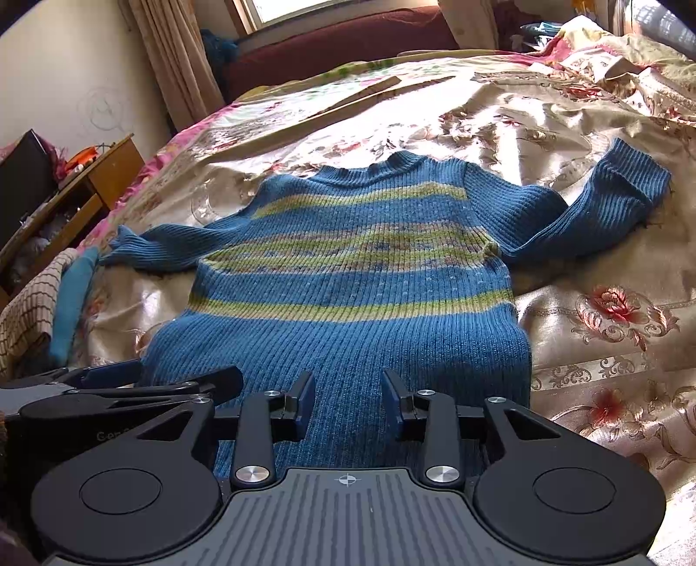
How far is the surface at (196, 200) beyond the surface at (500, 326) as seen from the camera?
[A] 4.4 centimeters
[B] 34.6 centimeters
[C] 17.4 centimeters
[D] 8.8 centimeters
[B] 34.6 centimeters
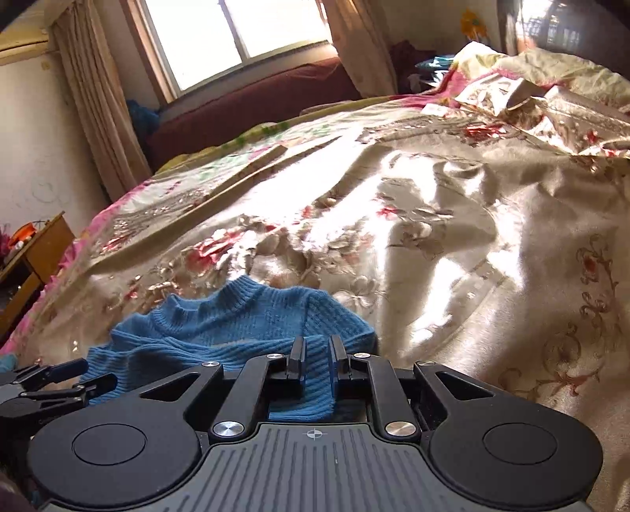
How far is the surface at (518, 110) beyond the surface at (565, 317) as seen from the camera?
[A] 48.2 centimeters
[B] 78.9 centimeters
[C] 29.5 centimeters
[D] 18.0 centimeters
[C] 29.5 centimeters
